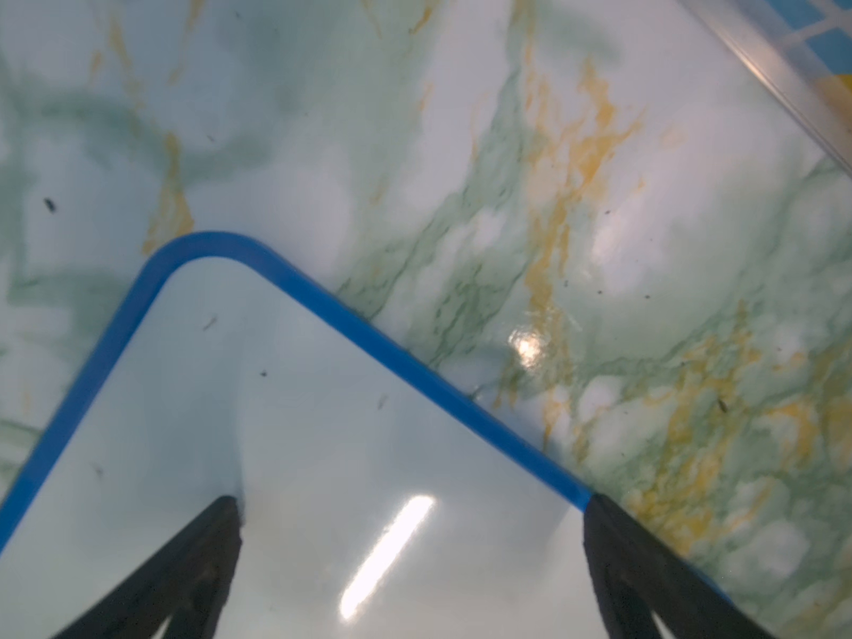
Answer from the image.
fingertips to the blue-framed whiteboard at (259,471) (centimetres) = 4.0
